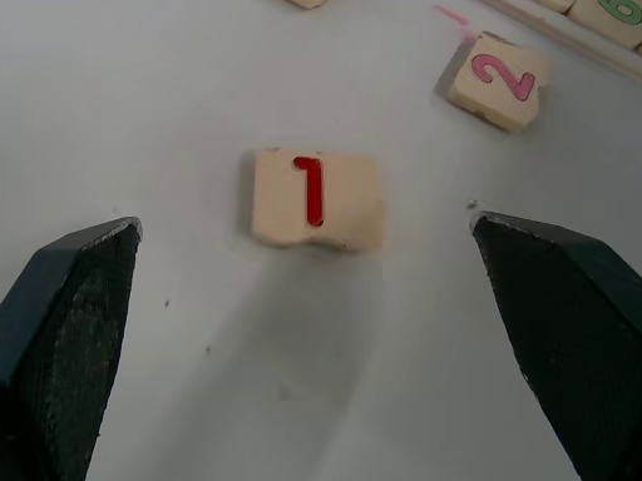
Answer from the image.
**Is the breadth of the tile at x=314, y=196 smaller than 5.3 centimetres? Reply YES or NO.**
YES

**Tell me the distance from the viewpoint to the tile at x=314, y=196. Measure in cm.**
13.5 centimetres

